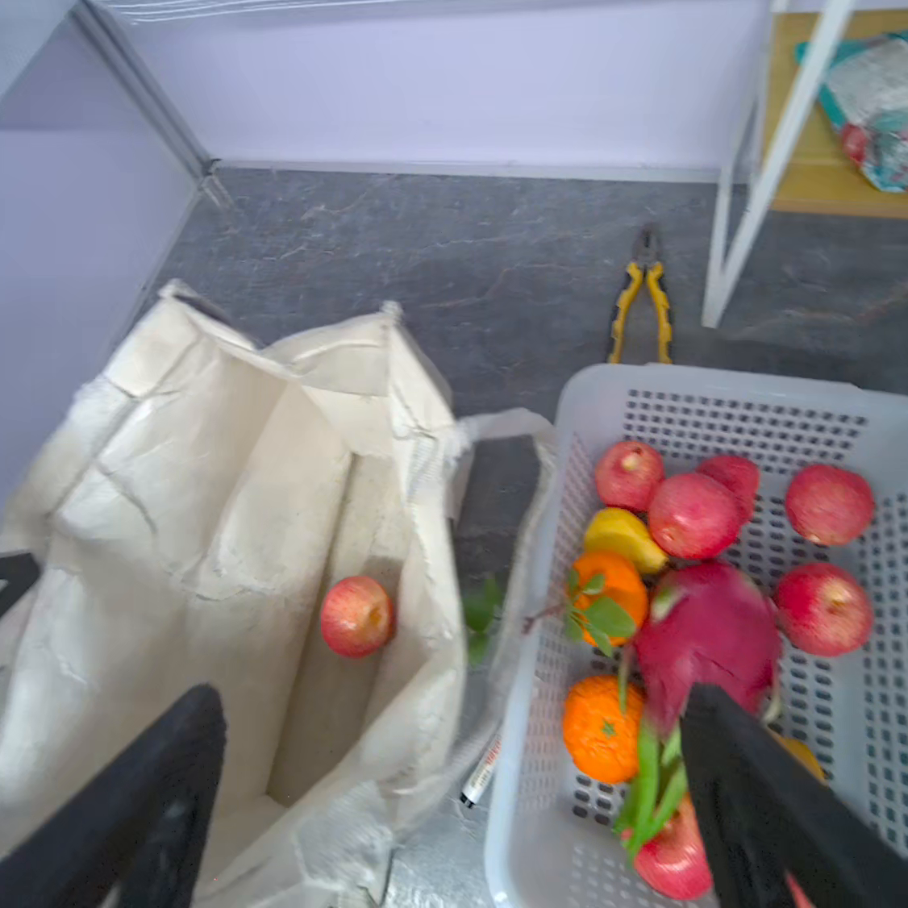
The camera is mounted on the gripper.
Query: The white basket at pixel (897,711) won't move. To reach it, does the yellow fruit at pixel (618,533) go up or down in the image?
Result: down
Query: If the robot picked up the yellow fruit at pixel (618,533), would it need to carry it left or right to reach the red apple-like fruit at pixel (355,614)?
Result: left
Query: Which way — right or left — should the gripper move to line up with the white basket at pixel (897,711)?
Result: right
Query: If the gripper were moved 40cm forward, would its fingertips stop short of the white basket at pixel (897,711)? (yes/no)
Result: No.
